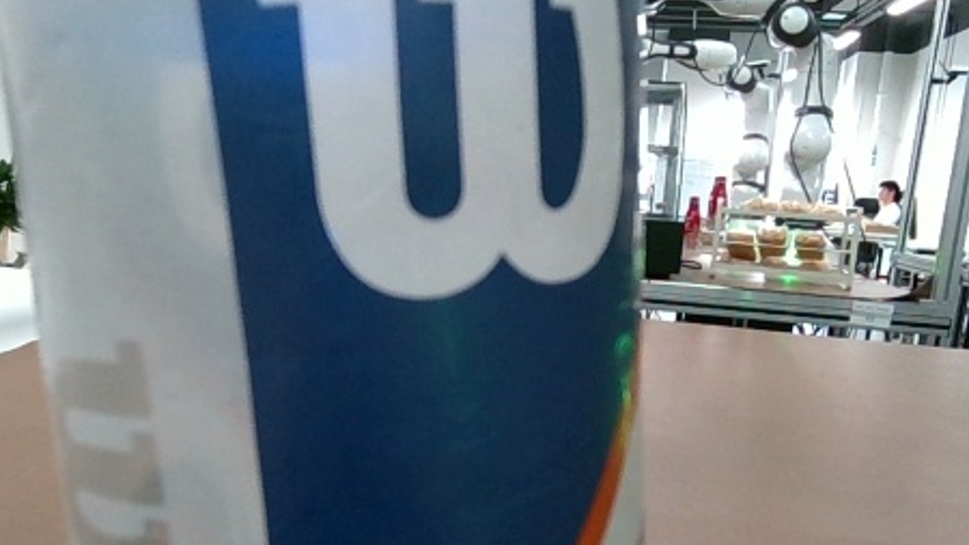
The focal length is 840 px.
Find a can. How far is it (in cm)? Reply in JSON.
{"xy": [319, 65], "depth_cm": 6.8}
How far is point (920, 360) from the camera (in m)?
1.016
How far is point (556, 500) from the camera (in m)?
0.082
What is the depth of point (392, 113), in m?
0.070
